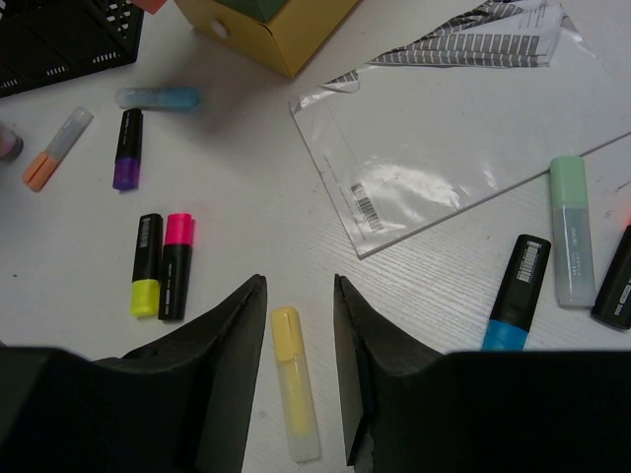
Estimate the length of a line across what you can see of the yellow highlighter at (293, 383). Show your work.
Real span ≈ 2.3 cm
Edge pixels: (280, 386), (309, 381)
Span in pixels = √((309 - 280)² + (386 - 381)²) = 29 px
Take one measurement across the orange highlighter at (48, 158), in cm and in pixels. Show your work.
Real span ≈ 11.7 cm
Edge pixels: (28, 186), (86, 109)
Span in pixels = √((86 - 28)² + (186 - 109)²) = 96 px
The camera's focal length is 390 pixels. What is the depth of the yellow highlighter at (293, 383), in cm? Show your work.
Depth = focal length × real span / span in pixels = 390 × 2.3 / 29 = 30.9 cm
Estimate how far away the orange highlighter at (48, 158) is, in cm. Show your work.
Depth = focal length × real span / span in pixels = 390 × 11.7 / 96 = 47.5 cm
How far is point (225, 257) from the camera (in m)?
0.373
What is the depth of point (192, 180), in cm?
41.4
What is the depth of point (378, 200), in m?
0.346
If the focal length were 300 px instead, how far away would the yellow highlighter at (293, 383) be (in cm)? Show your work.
Depth = focal length × real span / span in pixels = 300 × 2.3 / 29 = 23.8 cm
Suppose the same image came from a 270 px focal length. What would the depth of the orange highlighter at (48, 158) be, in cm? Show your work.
Depth = focal length × real span / span in pixels = 270 × 11.7 / 96 = 32.9 cm
